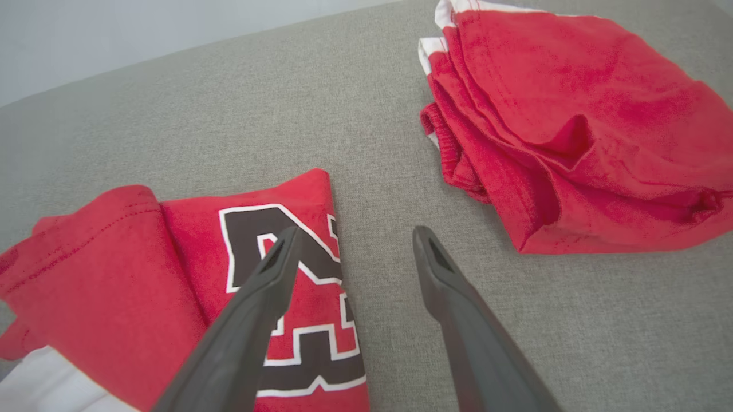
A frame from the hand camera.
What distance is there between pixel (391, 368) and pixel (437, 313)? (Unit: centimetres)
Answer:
8.1 cm
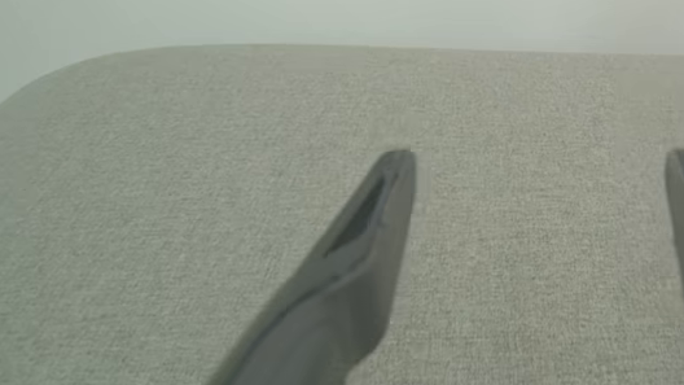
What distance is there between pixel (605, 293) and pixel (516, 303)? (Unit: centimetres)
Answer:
3.5 cm
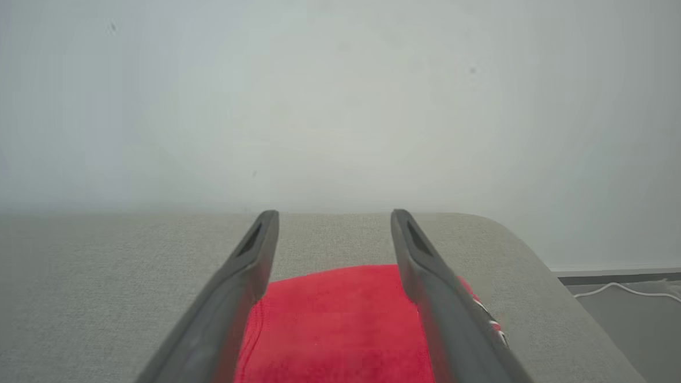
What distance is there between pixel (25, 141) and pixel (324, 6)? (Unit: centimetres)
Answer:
58.1 cm
